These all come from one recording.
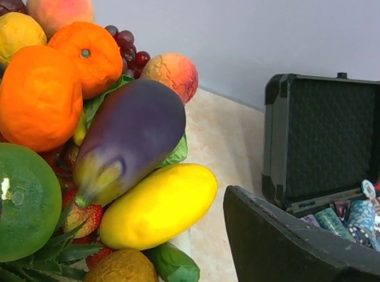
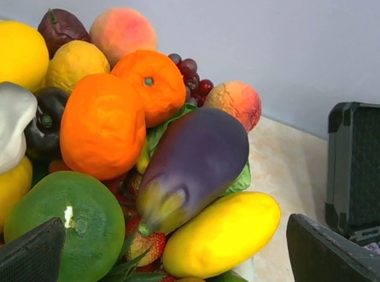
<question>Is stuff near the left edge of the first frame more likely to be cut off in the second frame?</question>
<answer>no</answer>
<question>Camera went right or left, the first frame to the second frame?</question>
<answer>left</answer>
